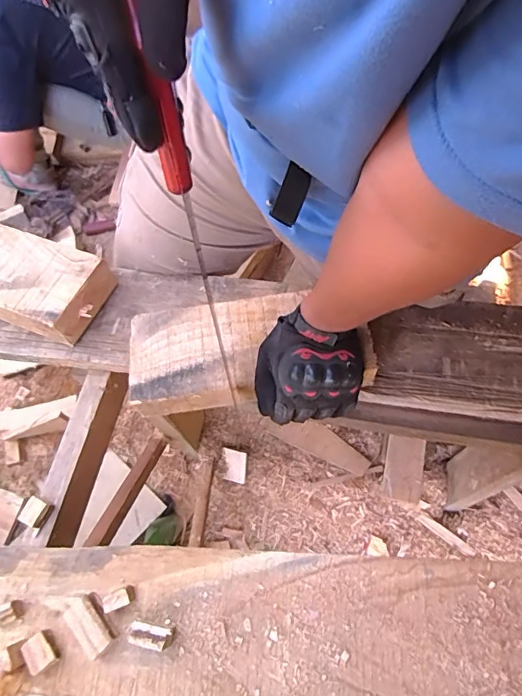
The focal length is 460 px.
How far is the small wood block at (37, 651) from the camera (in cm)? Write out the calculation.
Opposite edges: (29, 637), (46, 669)
Physical size ≈ 3.7 cm
Size in pixels = √((46 - 29)² + (669 - 637)²) = 36 px
Depth = focal length × physical size / size in pixels = 460 × 3.7 / 36 = 47.3 cm
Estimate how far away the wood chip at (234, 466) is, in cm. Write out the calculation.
Opposite edges: (235, 449), (235, 483)
Physical size ≈ 9.1 cm
Size in pixels = 483 - 449 = 34 px
Depth = focal length × physical size / size in pixels = 460 × 9.1 / 34 = 123.1 cm
